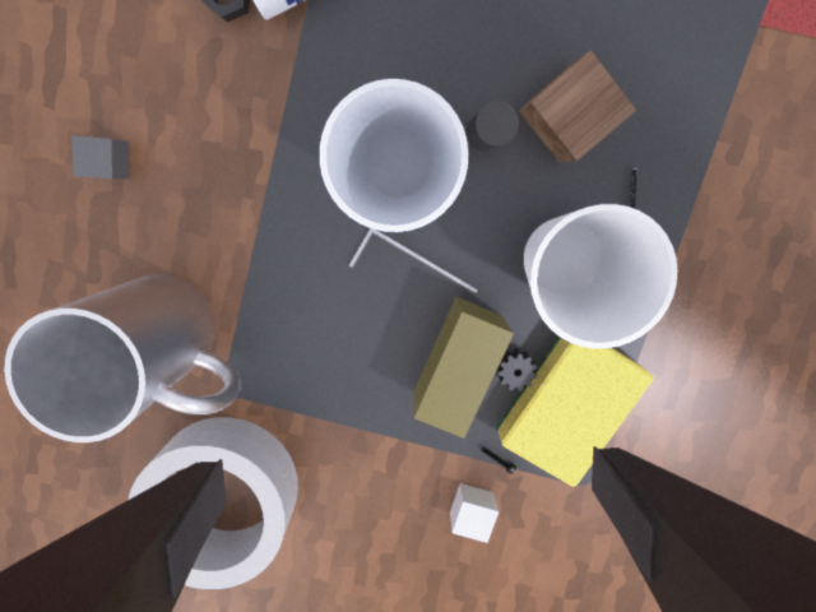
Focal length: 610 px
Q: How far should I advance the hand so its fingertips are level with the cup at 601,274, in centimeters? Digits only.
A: 28.7
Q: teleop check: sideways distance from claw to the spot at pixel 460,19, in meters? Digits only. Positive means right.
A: 0.037
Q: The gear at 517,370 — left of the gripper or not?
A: No
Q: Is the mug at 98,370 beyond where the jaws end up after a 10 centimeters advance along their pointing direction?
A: Yes
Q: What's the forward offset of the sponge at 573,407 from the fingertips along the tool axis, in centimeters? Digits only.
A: 26.7
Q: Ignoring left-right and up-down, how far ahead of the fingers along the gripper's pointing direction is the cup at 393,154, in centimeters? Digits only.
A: 29.4
